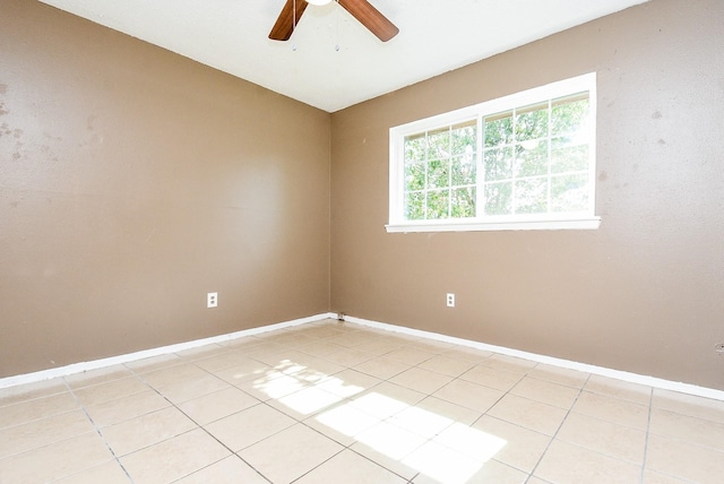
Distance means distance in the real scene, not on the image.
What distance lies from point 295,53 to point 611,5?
83.9 inches

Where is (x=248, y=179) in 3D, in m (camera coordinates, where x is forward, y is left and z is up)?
(3.12, 1.05, 0.58)

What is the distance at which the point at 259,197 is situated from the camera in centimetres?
321

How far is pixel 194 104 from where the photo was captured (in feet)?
9.06

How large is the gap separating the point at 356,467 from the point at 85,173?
244 centimetres

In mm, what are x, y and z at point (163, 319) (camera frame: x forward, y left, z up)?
(2590, 1517, -592)

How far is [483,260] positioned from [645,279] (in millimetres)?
995

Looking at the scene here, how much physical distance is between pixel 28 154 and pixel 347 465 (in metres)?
2.51

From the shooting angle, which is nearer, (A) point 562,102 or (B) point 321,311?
(A) point 562,102

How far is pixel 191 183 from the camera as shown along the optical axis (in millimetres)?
2752

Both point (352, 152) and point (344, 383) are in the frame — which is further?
point (352, 152)

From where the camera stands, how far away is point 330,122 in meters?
3.89

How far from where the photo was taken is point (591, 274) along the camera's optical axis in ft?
7.25

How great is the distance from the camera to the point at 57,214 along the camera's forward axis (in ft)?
7.02

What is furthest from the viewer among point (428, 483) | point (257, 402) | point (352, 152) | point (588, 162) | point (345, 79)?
point (352, 152)

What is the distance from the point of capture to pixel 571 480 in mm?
1200

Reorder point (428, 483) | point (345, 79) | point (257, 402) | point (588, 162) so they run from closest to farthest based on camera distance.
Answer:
point (428, 483) → point (257, 402) → point (588, 162) → point (345, 79)

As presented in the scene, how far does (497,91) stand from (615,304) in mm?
1738

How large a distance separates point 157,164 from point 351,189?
181 cm

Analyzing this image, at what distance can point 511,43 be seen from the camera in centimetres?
249

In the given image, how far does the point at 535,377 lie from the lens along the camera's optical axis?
214 centimetres

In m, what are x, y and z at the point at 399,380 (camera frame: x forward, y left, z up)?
(2.09, -0.23, -0.86)

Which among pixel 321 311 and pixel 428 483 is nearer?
pixel 428 483
